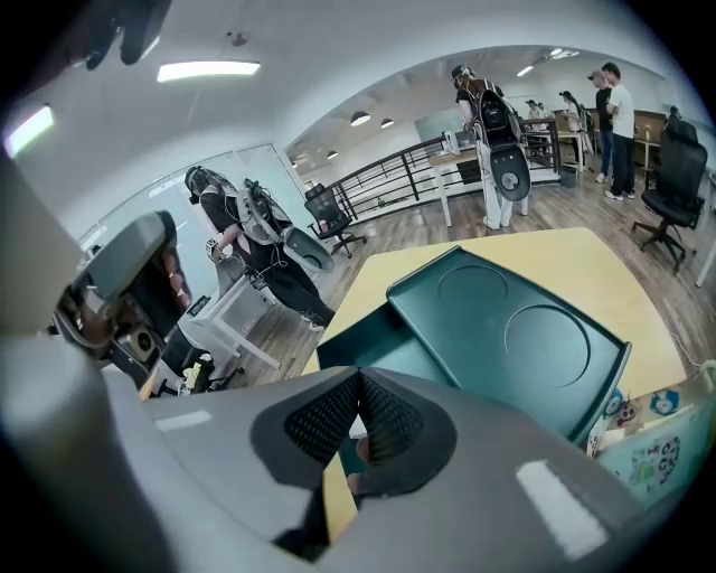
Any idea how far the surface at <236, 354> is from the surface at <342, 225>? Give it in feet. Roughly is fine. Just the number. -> 7
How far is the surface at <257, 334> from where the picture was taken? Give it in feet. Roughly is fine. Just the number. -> 6
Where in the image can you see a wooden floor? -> <403, 241>
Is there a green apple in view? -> No
